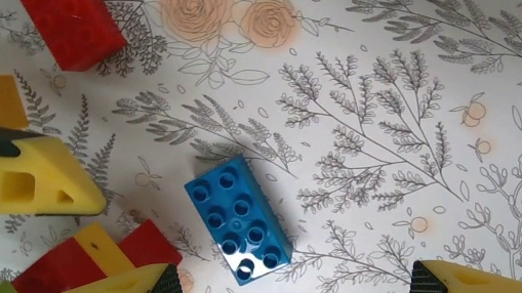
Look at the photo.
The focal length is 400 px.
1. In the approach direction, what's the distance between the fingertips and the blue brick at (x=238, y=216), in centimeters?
10.2 cm
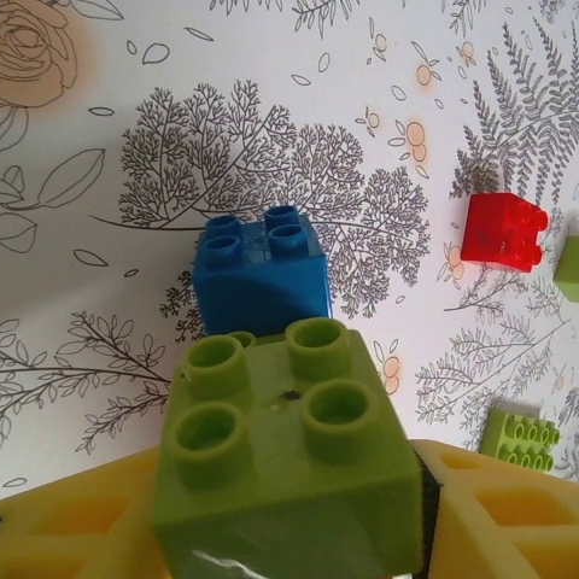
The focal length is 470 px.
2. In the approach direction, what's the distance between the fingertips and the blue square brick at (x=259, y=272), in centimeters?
3.1 cm
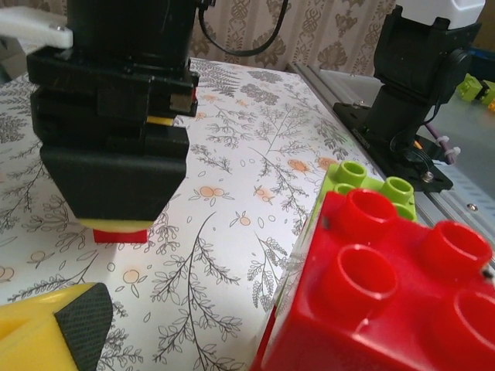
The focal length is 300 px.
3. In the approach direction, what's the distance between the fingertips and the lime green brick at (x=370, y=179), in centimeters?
3.1 cm
